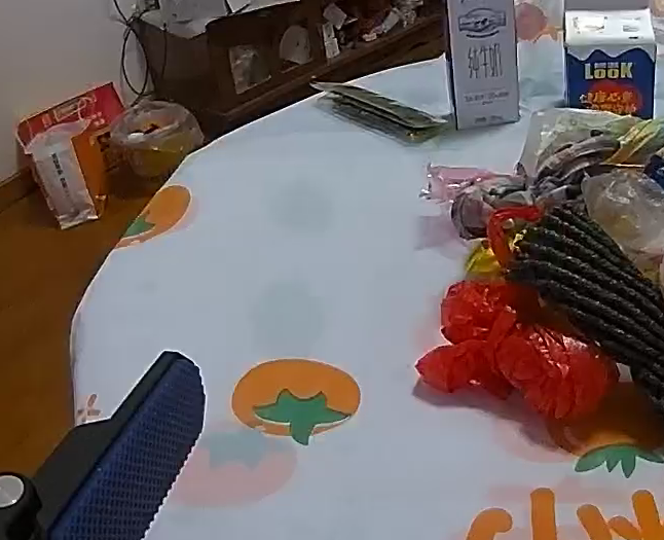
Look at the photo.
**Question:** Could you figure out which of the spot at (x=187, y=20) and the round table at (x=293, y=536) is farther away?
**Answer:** The spot at (x=187, y=20) is further away.

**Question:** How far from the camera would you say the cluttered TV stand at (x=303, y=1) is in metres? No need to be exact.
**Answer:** It's roughly 2.0 m from the lens.

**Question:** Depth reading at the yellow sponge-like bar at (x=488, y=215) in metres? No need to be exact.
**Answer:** I can't tell, because I don't see any yellow sponge-like bar.

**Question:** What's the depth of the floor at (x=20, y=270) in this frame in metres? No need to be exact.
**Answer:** Estimated at 1.7 m.

